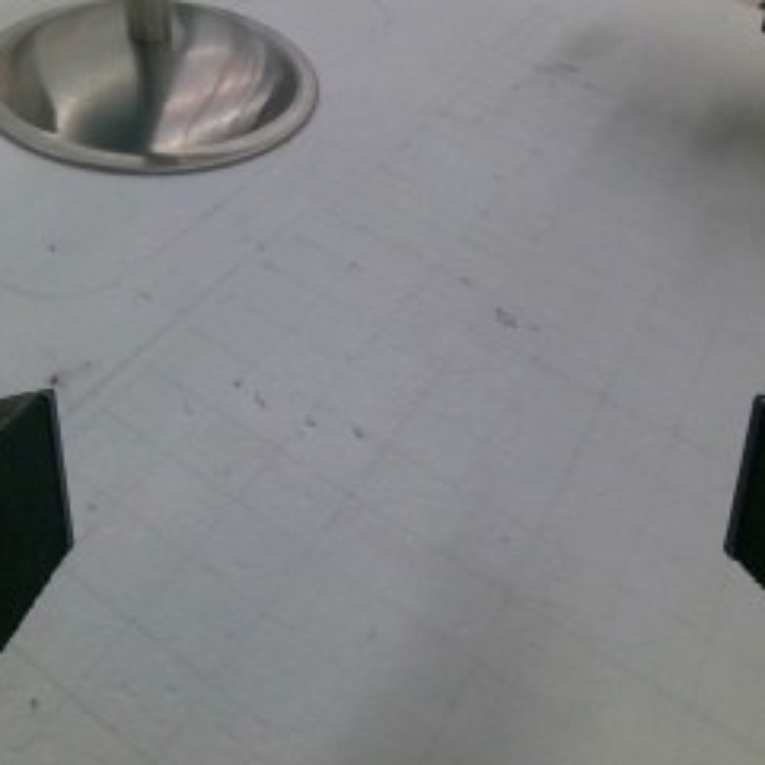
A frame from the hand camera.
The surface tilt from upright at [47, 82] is 85 deg.
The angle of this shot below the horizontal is 50 deg.
